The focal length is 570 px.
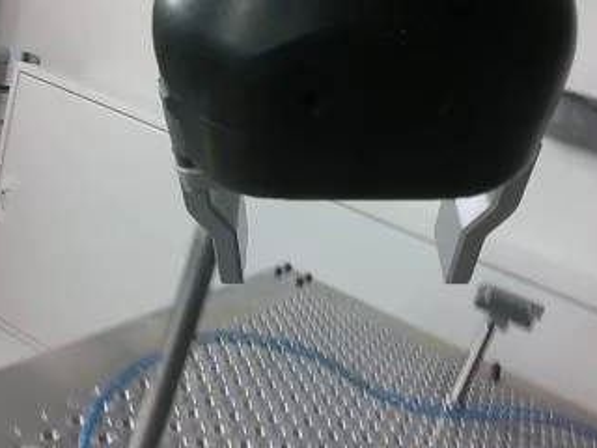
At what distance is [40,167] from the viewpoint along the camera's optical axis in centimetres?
148.5

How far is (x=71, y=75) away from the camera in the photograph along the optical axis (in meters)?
1.737

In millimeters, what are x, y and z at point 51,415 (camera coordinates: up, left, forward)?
(-107, 138, 316)

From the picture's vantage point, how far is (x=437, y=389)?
52.9cm

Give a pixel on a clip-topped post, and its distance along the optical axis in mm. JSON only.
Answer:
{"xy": [506, 308], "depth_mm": 443}

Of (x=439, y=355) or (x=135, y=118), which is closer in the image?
(x=439, y=355)

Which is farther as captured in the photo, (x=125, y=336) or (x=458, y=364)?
(x=458, y=364)

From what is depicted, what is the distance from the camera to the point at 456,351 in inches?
25.29

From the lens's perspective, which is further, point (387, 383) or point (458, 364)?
point (458, 364)

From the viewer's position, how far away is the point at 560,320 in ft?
3.429

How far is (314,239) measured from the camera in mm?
1200

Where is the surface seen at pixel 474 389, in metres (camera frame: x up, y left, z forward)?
(-0.164, -0.175, 0.559)

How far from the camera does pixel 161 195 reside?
4.381ft

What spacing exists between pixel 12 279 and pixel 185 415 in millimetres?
1392

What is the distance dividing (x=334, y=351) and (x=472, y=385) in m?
0.152

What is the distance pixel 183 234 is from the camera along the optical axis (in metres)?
1.323

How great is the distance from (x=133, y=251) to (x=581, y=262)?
3.393ft

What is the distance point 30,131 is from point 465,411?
1357mm
